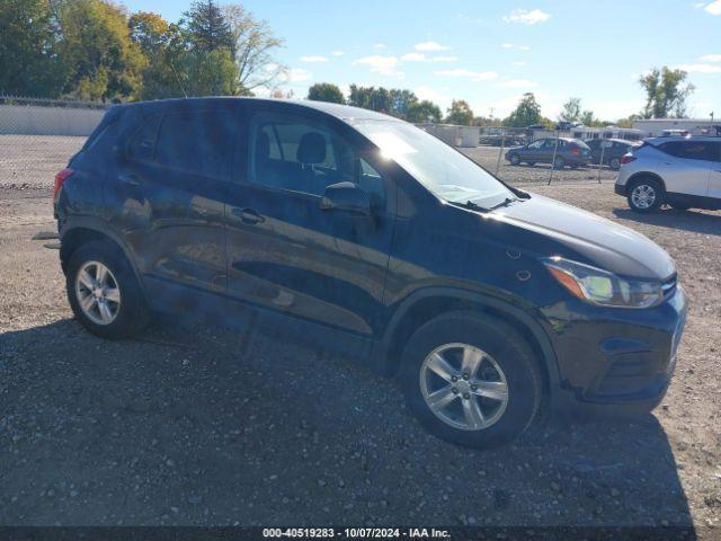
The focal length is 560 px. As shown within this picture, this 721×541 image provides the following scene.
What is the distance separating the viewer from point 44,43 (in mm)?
53375

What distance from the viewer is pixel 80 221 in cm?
429

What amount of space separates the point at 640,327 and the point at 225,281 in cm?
251

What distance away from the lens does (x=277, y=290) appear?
3.56 m

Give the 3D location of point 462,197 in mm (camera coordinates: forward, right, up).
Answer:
(3473, 631, 450)

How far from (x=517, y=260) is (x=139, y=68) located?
230ft

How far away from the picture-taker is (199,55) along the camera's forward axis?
49.5 meters

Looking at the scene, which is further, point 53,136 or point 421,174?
point 53,136

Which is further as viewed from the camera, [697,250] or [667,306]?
[697,250]

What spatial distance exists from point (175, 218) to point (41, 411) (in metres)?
1.47

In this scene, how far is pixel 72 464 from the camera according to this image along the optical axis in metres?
2.97

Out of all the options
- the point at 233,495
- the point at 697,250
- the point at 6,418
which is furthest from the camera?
the point at 697,250

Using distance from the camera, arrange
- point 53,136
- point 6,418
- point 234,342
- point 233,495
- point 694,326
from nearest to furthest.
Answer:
1. point 233,495
2. point 6,418
3. point 234,342
4. point 694,326
5. point 53,136

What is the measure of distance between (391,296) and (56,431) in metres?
2.09

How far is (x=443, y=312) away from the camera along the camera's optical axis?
10.4ft

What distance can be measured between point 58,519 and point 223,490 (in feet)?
2.46

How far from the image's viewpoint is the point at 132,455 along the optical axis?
306cm

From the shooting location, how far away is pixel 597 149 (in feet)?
98.1

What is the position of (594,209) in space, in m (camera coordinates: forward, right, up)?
(12.87, 5.36, 1.41)

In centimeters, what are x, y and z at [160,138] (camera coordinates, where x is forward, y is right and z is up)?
(411, -146, 97)

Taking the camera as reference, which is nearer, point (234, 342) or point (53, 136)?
point (234, 342)

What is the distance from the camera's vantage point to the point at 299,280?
3455 millimetres

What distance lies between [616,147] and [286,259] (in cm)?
2874
